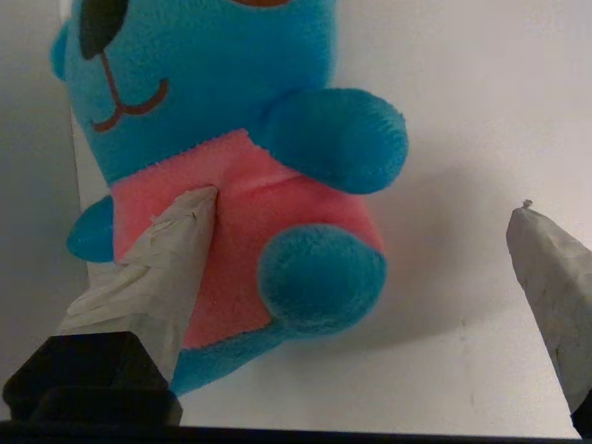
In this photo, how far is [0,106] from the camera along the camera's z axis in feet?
0.495

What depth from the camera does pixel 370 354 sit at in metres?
0.161

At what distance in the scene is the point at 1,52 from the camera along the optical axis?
0.157 metres

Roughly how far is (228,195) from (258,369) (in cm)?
8.3

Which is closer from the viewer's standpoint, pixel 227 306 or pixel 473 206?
pixel 227 306

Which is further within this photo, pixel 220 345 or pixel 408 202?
pixel 408 202

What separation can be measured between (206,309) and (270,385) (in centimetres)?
6.1

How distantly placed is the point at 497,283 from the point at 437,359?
0.127ft

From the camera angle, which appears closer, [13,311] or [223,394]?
[13,311]

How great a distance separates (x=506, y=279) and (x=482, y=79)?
87 mm

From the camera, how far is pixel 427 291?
0.159 meters

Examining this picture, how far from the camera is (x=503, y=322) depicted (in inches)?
5.88

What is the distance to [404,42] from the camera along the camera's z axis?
18.3cm

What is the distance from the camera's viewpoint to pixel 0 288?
0.133 metres

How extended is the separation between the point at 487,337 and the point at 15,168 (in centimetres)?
18.6

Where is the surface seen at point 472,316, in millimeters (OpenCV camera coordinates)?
(70, 37, 153)

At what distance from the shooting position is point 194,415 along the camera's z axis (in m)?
0.175

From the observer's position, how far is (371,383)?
15.8 cm

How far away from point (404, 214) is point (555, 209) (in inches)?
2.35

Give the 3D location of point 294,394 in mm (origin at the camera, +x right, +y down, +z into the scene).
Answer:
(0, 71, 165)

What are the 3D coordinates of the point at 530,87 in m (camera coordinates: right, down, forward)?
(0.100, -0.058, 0.164)
